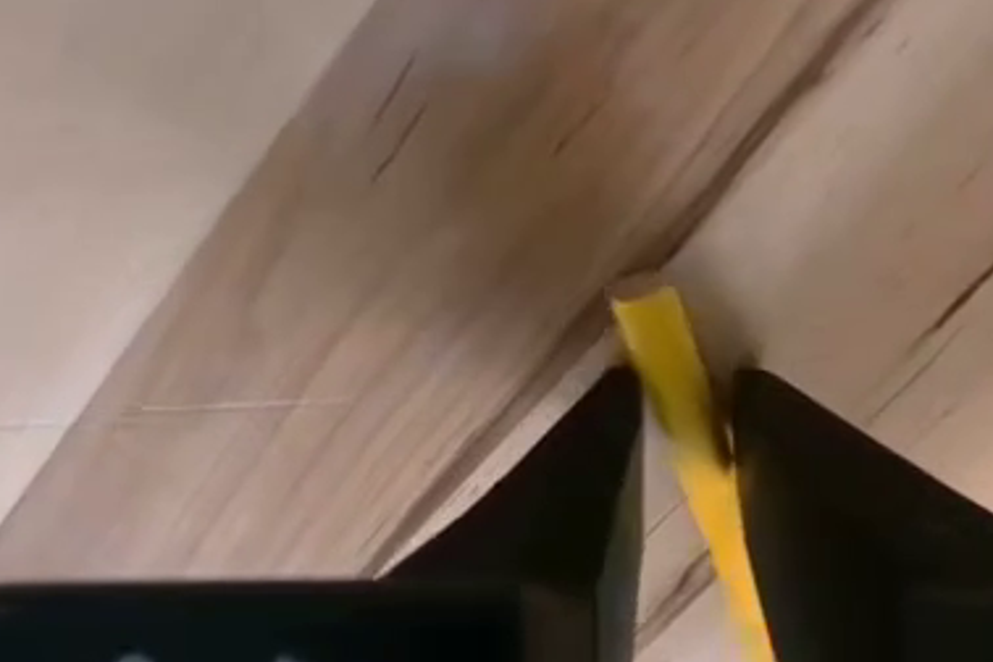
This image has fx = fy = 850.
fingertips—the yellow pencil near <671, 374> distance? 9 millimetres.
